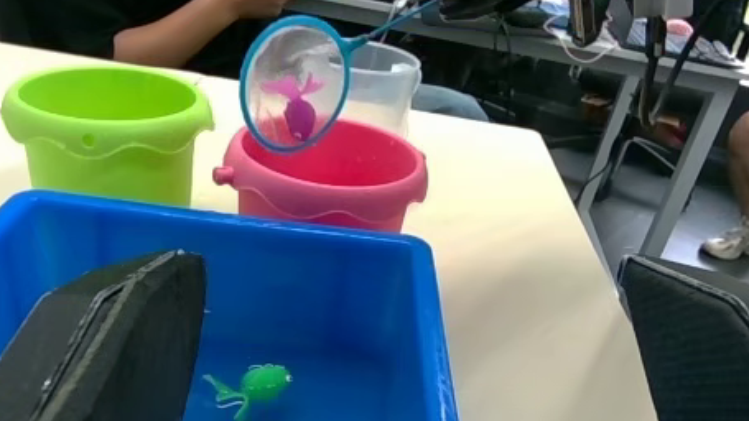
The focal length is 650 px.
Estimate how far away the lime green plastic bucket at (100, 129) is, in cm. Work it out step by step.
Physical size ≈ 10.3 cm
Opposite edges: (2, 117), (193, 141)
Size in the image = √((193 − 2)² + (141 − 117)²) = 193 px
Distance = focal length × physical size / size in the image = 650 × 10.3 / 193 = 34.7 cm
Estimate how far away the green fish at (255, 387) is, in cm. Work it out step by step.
Physical size ≈ 2.7 cm
Opposite edges: (230, 402), (286, 371)
Size in the image = √((286 − 230)² + (402 − 371)²) = 64 px
Distance = focal length × physical size / size in the image = 650 × 2.7 / 64 = 27.4 cm
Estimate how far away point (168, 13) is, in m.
0.929
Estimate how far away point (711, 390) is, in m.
0.073
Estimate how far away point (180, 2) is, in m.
0.940
